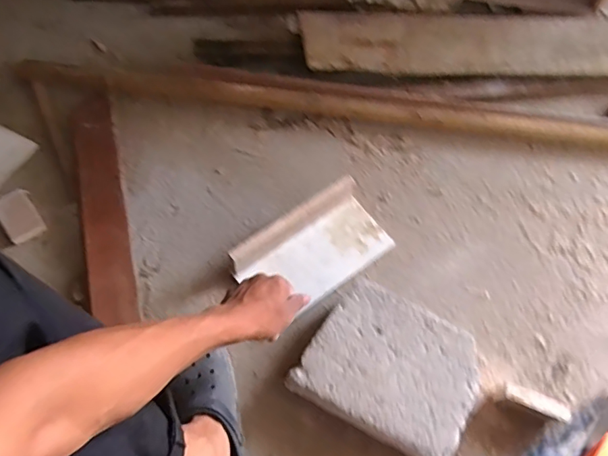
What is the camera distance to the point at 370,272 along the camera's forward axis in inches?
34.69

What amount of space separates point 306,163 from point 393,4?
546 millimetres

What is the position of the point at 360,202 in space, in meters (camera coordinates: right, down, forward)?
(0.108, -0.050, 0.945)

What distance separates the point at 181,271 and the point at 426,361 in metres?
0.450

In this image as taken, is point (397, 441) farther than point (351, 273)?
No

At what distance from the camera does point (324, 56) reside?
3.463 ft

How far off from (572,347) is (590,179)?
0.368m

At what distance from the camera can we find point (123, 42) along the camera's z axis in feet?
3.863

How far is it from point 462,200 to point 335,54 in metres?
0.413

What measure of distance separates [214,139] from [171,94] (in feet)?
0.454

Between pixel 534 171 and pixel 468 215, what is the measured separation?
0.574ft

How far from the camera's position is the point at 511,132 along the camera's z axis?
3.320ft

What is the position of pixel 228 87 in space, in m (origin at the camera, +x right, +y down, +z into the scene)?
(-0.161, -0.299, 1.045)

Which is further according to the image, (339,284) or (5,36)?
(5,36)

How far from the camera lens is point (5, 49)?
118.1cm

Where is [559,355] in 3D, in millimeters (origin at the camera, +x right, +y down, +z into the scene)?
(430, 215, 830)

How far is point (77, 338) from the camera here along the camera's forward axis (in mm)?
380

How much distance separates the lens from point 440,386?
2.378 feet

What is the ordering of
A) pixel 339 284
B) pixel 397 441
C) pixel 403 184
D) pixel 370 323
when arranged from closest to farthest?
pixel 397 441
pixel 370 323
pixel 339 284
pixel 403 184

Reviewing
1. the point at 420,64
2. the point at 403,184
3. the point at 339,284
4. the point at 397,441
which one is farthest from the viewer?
the point at 420,64

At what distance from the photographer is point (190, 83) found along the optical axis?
103.4cm

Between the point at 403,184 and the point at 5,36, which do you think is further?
the point at 5,36

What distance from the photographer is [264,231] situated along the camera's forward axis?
831 millimetres
